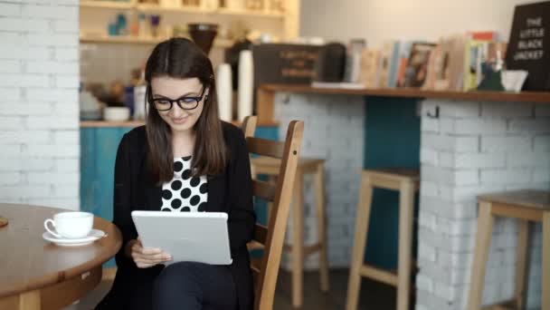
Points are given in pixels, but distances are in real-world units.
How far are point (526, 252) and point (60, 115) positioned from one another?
2.09m

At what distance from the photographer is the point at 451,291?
3.00 metres

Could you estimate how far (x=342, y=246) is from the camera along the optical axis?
458 centimetres

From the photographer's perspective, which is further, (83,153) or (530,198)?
(83,153)

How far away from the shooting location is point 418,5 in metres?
4.17

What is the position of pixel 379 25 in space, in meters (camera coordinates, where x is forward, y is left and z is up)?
(4.57, -0.64, 0.79)

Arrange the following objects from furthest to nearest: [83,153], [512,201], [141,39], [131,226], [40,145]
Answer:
1. [141,39]
2. [83,153]
3. [40,145]
4. [512,201]
5. [131,226]

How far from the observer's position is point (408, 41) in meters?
3.87

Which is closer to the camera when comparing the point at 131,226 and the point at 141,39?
the point at 131,226

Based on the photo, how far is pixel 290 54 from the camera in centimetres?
442

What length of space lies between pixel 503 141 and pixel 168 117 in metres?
1.61

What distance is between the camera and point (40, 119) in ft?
10.7

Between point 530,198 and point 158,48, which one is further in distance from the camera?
point 530,198

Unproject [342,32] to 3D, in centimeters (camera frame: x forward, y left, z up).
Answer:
(498, -45, 82)

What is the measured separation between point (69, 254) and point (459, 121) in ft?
6.10

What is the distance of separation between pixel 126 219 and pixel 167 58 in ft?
1.48

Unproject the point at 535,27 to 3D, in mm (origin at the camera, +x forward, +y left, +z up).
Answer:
(3035, -1069, 521)

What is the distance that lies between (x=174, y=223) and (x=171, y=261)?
0.75ft

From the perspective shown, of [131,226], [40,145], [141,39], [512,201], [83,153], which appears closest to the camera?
[131,226]

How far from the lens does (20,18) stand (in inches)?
125

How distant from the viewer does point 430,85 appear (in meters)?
3.60

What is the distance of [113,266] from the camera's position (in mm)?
3959

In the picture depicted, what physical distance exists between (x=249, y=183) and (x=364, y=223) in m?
1.45
